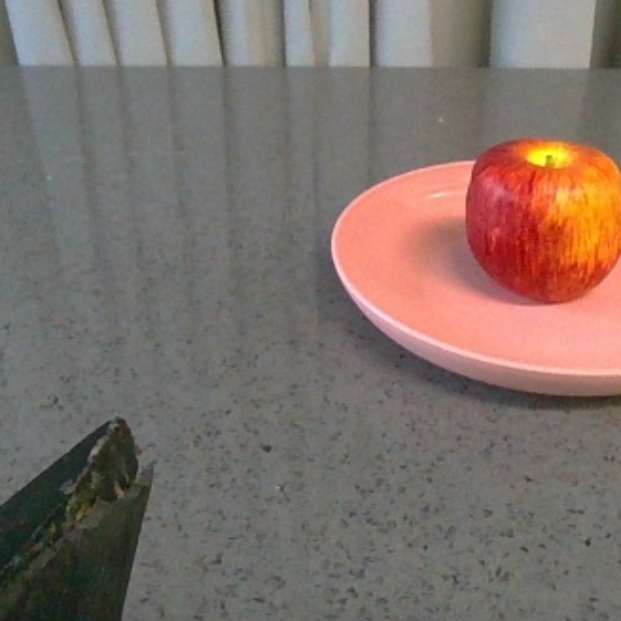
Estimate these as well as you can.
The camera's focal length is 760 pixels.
Operator: Sideways move to line up with the apple at pixel (544, 197), please. Answer in a sentence.
Robot: The lateral shift required before the jaws line up with the apple at pixel (544, 197) is 6.0 cm right.
Operator: Robot, how far forward along the approach axis is the apple at pixel (544, 197) from your fingertips? Answer in a sentence.
Robot: The fingertips would draw even with the apple at pixel (544, 197) after a forward move of 20.1 cm.
